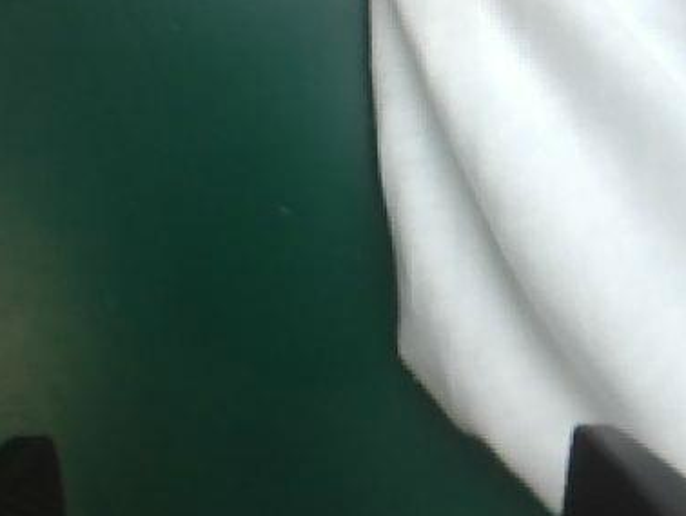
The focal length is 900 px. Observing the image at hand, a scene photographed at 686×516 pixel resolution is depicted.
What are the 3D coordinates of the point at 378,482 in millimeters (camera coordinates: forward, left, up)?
(167, -6, -42)

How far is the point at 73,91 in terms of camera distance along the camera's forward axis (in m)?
0.145

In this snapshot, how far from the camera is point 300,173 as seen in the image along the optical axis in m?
0.152

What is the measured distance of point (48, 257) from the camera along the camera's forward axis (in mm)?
150

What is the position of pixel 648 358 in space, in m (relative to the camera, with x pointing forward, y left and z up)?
(0.153, -0.051, -0.017)

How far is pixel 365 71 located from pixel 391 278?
0.036m

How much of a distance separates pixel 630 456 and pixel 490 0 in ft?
0.245

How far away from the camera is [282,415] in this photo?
162 mm

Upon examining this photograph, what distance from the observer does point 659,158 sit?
152 mm

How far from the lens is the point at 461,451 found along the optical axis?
16.6 cm

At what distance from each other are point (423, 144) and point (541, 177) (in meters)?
0.020

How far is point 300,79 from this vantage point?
0.485 feet

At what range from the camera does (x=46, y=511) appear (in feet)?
0.363

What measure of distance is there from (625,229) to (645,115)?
19 millimetres

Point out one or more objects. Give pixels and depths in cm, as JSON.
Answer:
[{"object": "T-shirt", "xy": [639, 160], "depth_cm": 15.1}]
